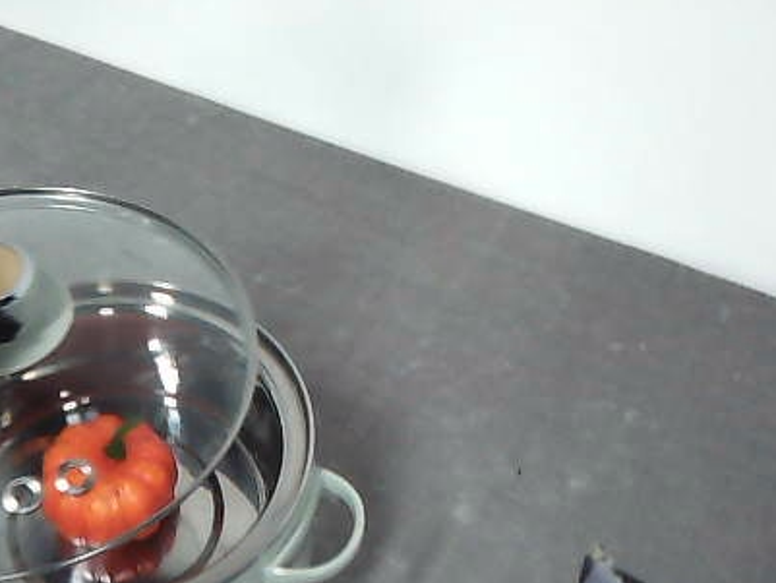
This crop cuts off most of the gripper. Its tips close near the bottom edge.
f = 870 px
The axial distance from the jaws to the pumpkin at (109,483) is 0.331 metres.
Relative to the end effector, the pumpkin at (109,483) falls on the left.
